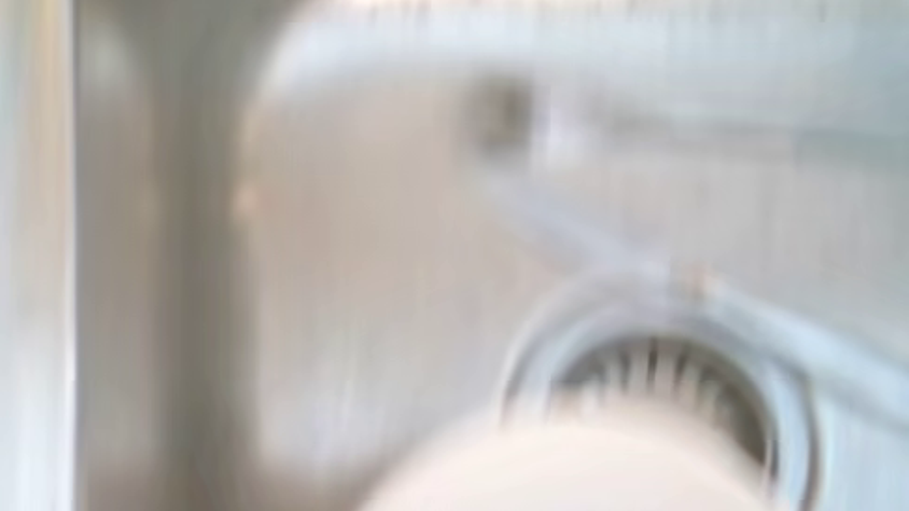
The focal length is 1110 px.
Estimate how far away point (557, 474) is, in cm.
32.0
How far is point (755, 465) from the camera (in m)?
0.41
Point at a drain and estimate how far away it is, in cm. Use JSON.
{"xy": [650, 349], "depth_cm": 41.0}
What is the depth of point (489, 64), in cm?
41.9
